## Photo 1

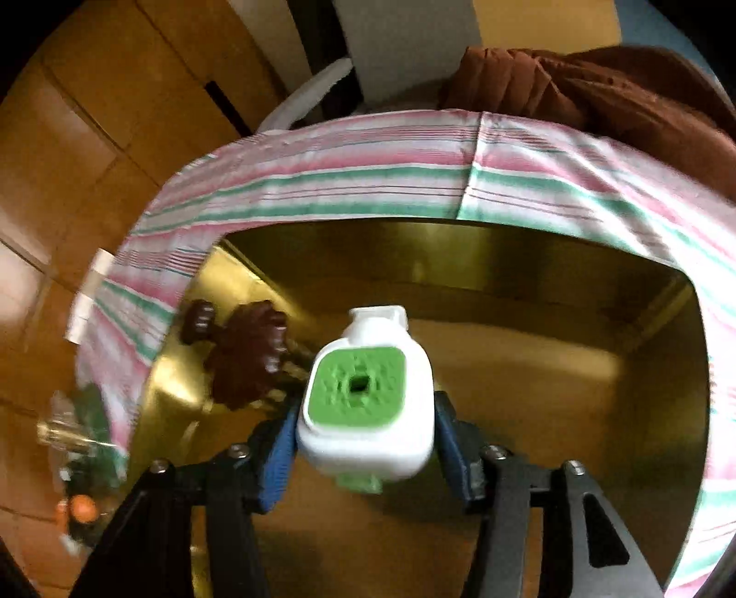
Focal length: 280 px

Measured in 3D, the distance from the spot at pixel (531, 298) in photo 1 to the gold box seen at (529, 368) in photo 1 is 3.6 centimeters.
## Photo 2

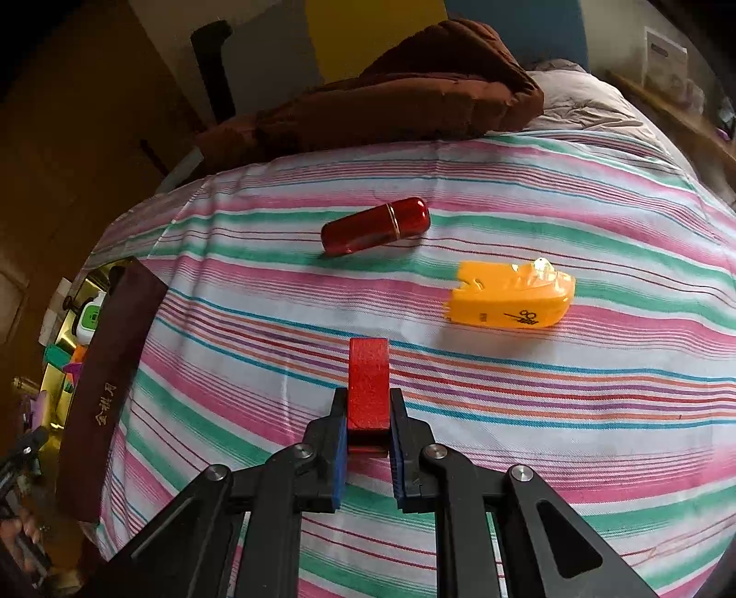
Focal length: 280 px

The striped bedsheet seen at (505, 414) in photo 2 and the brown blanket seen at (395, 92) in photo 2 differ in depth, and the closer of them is the striped bedsheet.
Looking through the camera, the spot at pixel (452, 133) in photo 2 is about 22.7 centimeters away.
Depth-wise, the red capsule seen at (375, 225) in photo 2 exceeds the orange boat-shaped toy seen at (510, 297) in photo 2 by 4.9 centimeters.
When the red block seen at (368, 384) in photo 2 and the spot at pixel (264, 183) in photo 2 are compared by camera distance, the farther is the spot at pixel (264, 183) in photo 2.
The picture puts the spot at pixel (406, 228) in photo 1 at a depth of 12.1 centimeters.
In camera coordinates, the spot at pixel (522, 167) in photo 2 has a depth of 19.5 centimeters.
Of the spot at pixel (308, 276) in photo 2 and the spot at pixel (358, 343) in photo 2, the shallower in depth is the spot at pixel (358, 343) in photo 2.
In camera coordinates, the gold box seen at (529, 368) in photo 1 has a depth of 12.0 centimeters.
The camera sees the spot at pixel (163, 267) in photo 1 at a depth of 30.5 centimeters.
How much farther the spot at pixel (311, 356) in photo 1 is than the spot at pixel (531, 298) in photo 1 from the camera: 3.8 centimeters.
